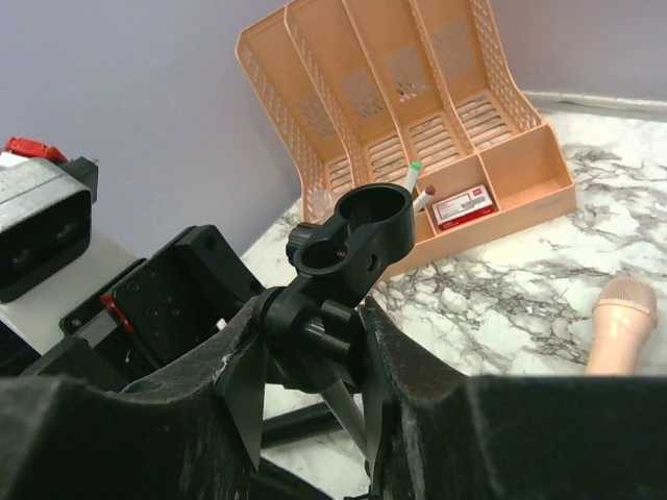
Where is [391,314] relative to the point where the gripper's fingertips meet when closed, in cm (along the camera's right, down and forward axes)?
(7.4, 5.7, 36.1)

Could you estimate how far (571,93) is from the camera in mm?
602

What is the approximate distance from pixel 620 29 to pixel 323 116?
0.43 metres

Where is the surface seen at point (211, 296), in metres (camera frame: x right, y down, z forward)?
(-0.065, 0.022, 0.211)

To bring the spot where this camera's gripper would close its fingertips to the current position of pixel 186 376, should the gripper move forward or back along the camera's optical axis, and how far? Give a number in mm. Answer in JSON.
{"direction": "back", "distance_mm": 71}

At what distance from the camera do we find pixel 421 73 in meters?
0.67

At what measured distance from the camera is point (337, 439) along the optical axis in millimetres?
443

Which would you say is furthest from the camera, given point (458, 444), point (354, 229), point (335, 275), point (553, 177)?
point (553, 177)

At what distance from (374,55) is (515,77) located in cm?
23.2

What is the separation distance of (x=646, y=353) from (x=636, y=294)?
5.7cm

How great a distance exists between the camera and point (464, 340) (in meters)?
0.45

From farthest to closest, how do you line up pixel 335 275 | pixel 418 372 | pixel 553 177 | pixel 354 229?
pixel 553 177 → pixel 354 229 → pixel 335 275 → pixel 418 372

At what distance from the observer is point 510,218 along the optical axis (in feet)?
1.58

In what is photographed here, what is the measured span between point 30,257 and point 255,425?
11.5 cm

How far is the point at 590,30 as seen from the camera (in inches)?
20.37

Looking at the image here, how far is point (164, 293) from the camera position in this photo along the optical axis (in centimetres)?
19.4

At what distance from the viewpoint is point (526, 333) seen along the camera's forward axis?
41.8 centimetres

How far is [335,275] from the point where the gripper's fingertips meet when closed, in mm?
27

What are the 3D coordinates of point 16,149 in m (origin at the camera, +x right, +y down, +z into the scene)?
(-0.120, -0.039, 0.151)

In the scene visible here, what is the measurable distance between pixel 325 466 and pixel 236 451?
390mm

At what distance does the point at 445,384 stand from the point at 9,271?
162mm

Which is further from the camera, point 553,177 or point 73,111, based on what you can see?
point 73,111

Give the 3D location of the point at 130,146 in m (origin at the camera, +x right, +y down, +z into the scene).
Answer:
(-0.312, -0.161, 0.613)

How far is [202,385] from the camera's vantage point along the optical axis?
7.2cm

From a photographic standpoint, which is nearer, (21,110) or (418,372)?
(418,372)

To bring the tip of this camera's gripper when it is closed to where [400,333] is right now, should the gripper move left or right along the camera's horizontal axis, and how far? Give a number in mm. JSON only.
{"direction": "right", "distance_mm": 22}
